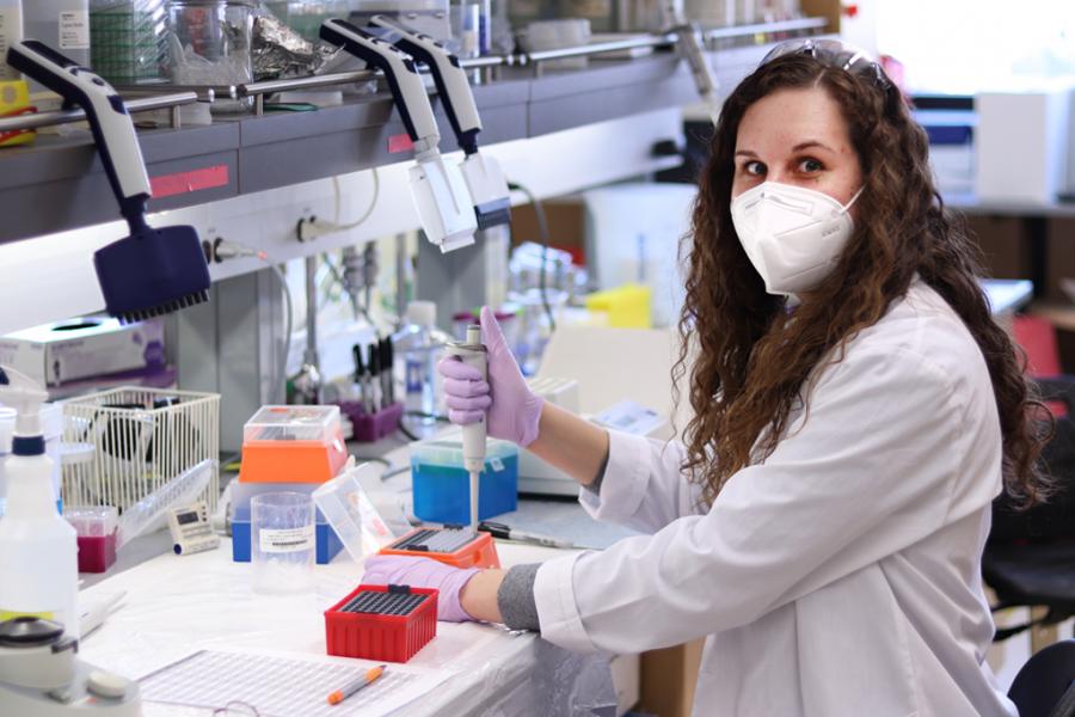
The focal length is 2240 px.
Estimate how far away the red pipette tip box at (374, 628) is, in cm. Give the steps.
Edge pixels: (324, 623), (437, 623)
Actual span ≈ 11.1 cm
Apparent span = 437 − 324 = 113 px
Distance from the camera = focal length × actual span ÷ apparent span = 2240 × 11.1 ÷ 113 = 220.0 cm
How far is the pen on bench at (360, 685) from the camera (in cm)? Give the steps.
Edge pixels: (327, 703), (386, 666)
Actual span ≈ 6.6 cm
Apparent span = √((386 − 327)² + (703 − 666)²) = 70 px
Distance from the camera = focal length × actual span ÷ apparent span = 2240 × 6.6 ÷ 70 = 211.2 cm
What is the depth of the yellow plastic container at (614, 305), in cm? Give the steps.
Edge pixels: (585, 305), (652, 305)
Actual span ≈ 11.4 cm
Apparent span = 652 − 585 = 67 px
Distance from the camera = focal length × actual span ÷ apparent span = 2240 × 11.4 ÷ 67 = 381.1 cm
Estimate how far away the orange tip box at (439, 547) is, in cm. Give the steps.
Edge pixels: (379, 551), (498, 553)
Actual span ≈ 12.7 cm
Apparent span = √((498 − 379)² + (553 − 551)²) = 119 px
Distance from the camera = focal length × actual span ÷ apparent span = 2240 × 12.7 ÷ 119 = 239.1 cm
